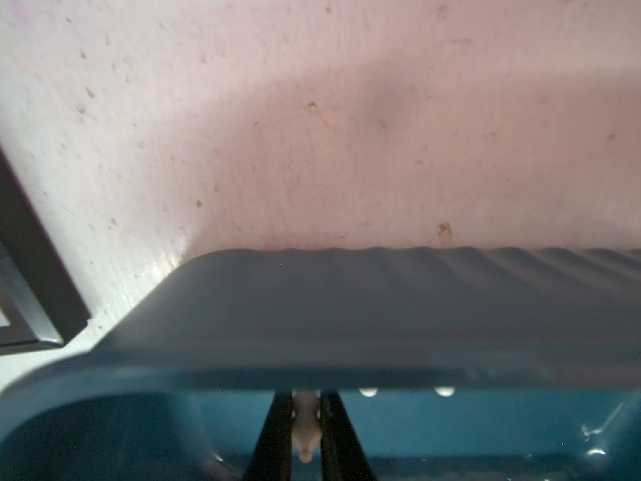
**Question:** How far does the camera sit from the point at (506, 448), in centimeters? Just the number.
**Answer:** 15.7

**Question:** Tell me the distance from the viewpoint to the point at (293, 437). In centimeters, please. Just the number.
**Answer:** 7.4

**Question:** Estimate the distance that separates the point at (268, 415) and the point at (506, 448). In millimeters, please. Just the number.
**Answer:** 153

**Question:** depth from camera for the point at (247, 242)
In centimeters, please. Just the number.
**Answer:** 10.4

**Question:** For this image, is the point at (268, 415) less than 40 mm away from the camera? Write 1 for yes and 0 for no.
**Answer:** 0

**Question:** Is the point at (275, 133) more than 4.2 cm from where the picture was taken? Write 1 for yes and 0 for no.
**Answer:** 1

